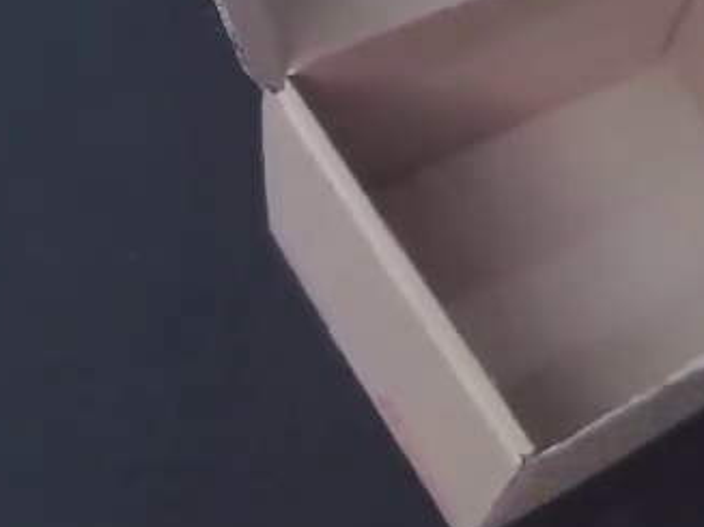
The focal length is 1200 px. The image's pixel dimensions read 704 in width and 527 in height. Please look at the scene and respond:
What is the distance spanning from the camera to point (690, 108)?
42.6cm

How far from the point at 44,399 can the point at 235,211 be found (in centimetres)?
8.9

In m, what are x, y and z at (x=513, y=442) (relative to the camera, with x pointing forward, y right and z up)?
(0.269, 0.037, -0.041)

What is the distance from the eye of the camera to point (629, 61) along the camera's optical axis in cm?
41.9

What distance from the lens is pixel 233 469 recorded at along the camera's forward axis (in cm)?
35.4

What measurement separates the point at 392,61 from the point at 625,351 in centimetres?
12.3

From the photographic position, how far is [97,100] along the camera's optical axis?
0.411 metres

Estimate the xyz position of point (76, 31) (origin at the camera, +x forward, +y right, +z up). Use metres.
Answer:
(0.425, -0.102, 0.087)

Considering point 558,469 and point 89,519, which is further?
point 89,519

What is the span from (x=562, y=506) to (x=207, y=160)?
16.5 cm

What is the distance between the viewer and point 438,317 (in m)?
0.284

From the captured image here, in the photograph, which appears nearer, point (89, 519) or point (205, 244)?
point (89, 519)

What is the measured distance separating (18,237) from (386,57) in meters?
0.140

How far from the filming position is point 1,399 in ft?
1.176

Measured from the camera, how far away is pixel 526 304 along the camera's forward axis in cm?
38.4

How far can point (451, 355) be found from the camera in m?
0.280

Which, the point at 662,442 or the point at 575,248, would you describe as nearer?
the point at 662,442
